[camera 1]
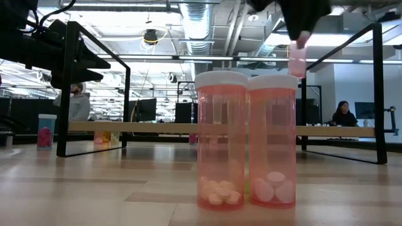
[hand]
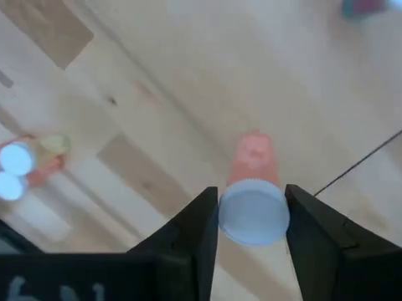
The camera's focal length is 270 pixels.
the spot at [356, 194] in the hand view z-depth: 27.6 cm
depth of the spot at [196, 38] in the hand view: 21.3 cm
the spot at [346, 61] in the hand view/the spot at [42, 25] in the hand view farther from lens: The spot at [42, 25] in the hand view
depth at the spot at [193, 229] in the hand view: 7.1 cm
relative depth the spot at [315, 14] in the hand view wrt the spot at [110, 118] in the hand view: -6.8 cm
